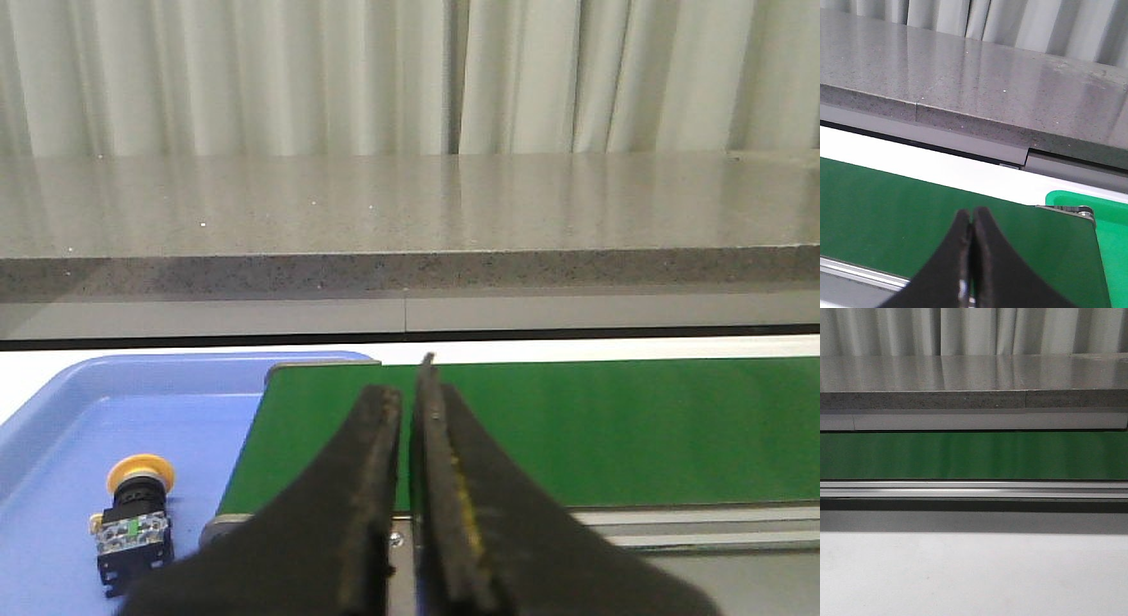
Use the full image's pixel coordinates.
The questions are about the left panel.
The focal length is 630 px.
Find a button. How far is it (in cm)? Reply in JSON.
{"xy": [132, 515], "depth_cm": 35.5}
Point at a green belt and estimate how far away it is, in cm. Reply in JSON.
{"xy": [615, 425], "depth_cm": 36.7}
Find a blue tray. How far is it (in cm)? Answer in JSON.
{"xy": [77, 425], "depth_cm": 49.2}
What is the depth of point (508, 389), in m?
0.407
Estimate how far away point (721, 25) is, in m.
0.956
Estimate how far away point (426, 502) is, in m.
0.080
